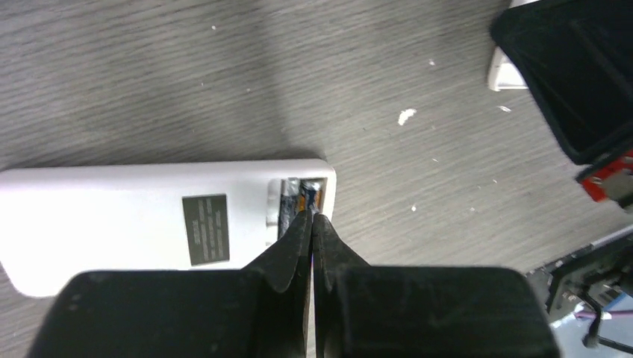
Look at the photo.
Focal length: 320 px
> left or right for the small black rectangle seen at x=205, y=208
left
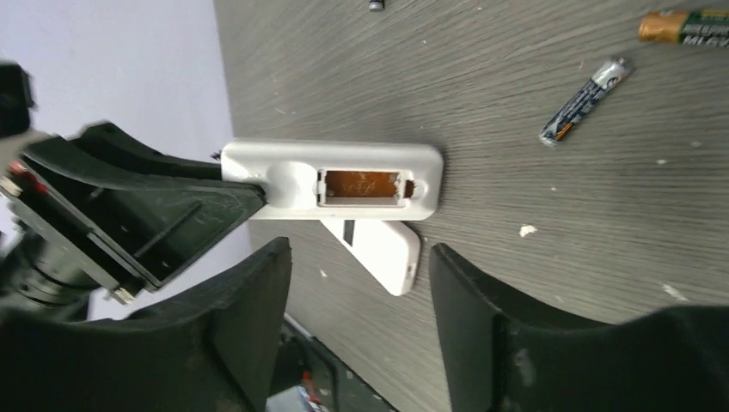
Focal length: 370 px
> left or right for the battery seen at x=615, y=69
right
